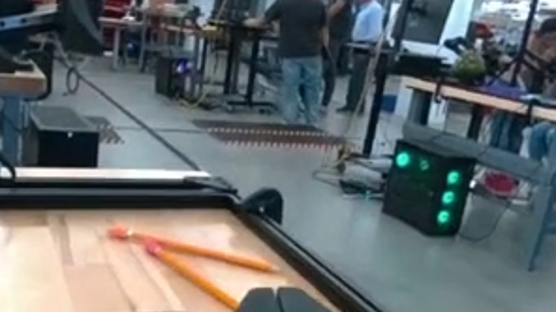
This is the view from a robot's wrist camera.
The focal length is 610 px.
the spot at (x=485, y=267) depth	334.9 centimeters
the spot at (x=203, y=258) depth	65.2 centimeters
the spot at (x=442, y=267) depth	325.0 centimeters
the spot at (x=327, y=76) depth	513.6 centimeters
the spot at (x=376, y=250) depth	332.9 centimeters
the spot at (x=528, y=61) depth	378.5 centimeters
